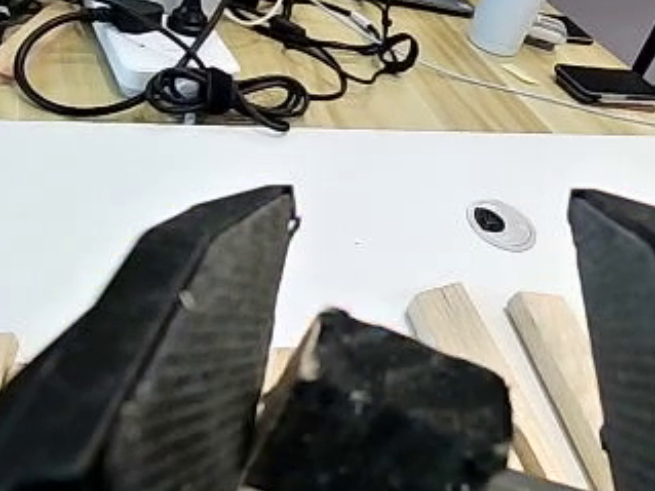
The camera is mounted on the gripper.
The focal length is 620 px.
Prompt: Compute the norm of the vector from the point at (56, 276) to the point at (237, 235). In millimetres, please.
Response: 296 millimetres

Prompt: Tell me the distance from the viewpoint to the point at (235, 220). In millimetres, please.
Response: 84 millimetres

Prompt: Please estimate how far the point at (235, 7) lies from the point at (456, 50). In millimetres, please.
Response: 272 millimetres

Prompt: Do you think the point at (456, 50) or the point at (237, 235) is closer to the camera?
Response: the point at (237, 235)

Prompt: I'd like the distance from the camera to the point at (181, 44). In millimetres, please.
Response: 486 millimetres

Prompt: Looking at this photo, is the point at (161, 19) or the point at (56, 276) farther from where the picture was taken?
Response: the point at (161, 19)

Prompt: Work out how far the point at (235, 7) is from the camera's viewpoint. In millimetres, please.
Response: 641 millimetres

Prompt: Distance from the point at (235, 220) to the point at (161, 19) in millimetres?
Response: 486 millimetres

